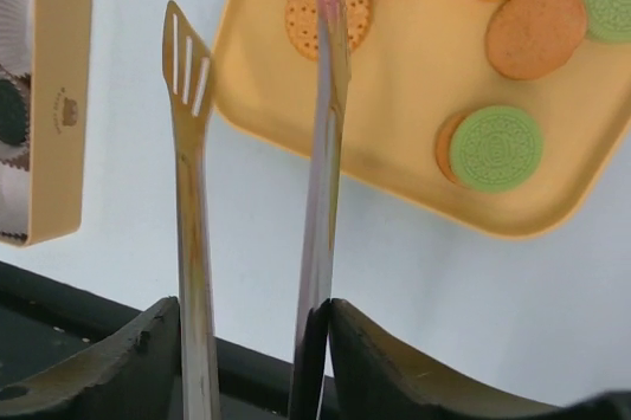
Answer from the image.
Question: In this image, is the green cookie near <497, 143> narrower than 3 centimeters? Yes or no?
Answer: No.

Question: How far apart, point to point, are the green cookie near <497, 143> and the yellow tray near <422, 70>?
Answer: 5.7 centimeters.

